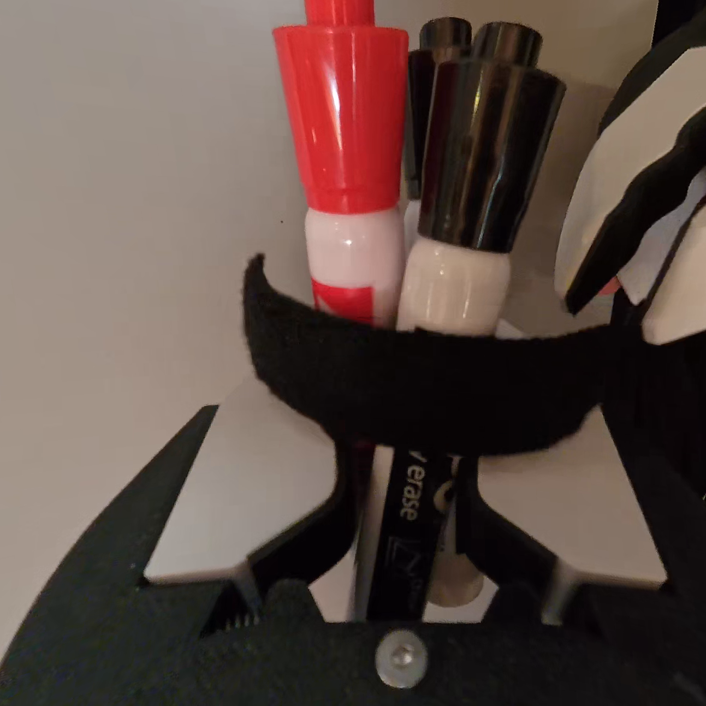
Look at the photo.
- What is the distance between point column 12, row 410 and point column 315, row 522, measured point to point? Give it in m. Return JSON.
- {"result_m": 0.175}
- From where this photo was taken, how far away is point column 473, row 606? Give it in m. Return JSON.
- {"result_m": 0.199}
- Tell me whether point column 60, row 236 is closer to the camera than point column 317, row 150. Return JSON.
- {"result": false}
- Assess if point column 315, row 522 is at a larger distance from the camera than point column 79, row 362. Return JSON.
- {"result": false}
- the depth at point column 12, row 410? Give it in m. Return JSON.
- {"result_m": 0.193}
